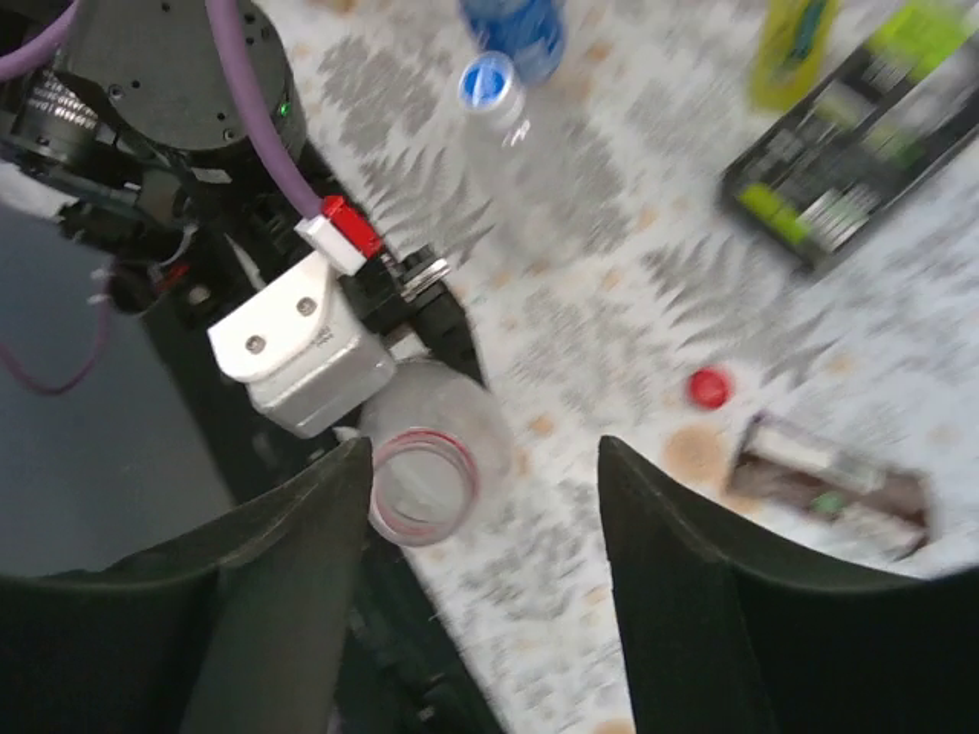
<question>Along the camera's left-right direction, which way would the blue cap at [487, 77] have to move to get closer to the small round red plastic cap at [709, 389]: right or left?</question>
<answer>Right</answer>
<question>Is it wrong to say that the blue cap at [487, 77] sits right of the small round red plastic cap at [709, 389] from the camera's point of view?</question>
<answer>Yes</answer>
<question>Reading the photo row by row from the bottom, which of the small round red plastic cap at [709, 389] or the blue cap at [487, 77] would you reach first?</question>
<answer>The small round red plastic cap</answer>
